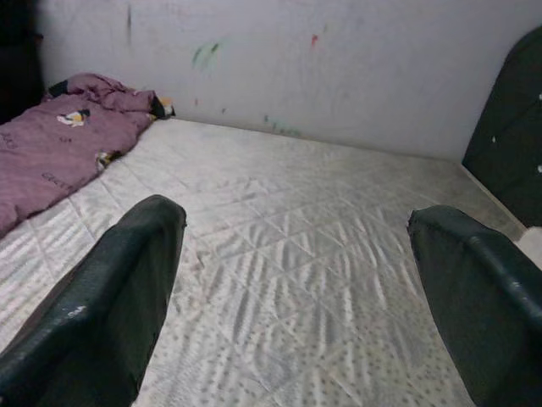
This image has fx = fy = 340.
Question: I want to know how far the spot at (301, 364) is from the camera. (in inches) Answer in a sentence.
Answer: The distance from the camera to the spot at (301, 364) is 21.4 inches.

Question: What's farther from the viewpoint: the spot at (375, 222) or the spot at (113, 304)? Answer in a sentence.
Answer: Between the spot at (375, 222) and the spot at (113, 304), the object deeper in the scene is the spot at (375, 222).

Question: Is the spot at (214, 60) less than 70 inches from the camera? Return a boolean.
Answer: true

